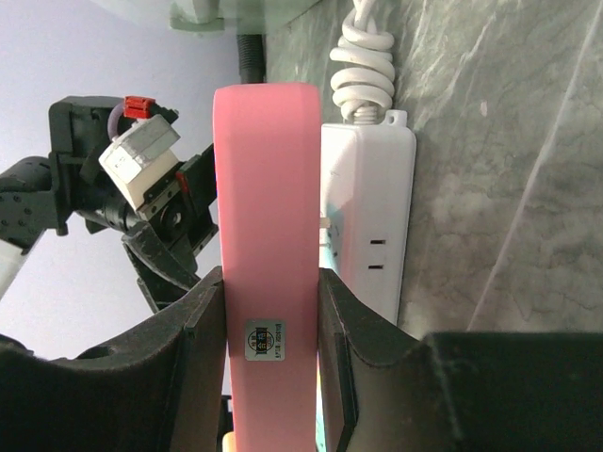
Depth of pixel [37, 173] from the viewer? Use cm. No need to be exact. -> about 37 cm
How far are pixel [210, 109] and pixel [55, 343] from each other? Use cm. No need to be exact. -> about 54 cm
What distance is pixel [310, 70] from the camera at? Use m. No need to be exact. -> about 0.40 m
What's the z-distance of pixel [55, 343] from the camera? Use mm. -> about 775 mm
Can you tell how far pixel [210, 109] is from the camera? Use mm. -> about 782 mm
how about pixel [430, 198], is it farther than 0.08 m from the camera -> yes
